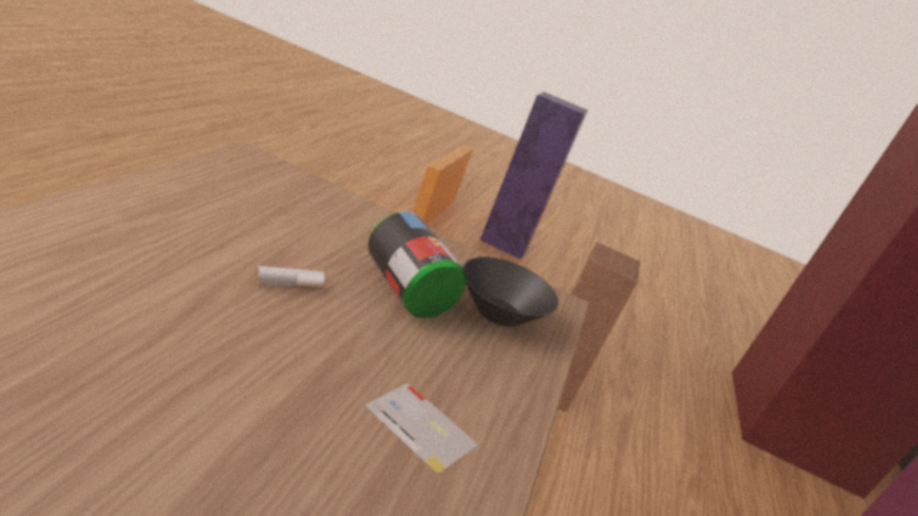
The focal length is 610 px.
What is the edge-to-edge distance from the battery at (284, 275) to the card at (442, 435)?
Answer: approximately 14.7 centimetres
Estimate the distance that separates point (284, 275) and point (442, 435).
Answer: approximately 22.9 centimetres
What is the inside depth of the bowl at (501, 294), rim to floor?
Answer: approximately 3.8 centimetres
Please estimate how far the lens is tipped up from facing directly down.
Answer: approximately 64 degrees
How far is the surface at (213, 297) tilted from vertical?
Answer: approximately 90 degrees
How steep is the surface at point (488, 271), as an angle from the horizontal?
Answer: approximately 52 degrees
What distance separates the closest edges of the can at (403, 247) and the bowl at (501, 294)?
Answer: approximately 0.7 centimetres
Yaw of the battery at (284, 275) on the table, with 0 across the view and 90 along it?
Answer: approximately 21 degrees
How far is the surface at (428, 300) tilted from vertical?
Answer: approximately 0 degrees
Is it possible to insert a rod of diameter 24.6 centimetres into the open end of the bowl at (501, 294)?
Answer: no
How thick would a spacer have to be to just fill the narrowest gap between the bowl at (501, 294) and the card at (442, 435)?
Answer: approximately 14.1 centimetres
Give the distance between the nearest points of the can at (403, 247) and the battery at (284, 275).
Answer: approximately 6.4 centimetres
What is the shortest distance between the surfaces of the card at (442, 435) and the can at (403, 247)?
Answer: approximately 9.9 centimetres
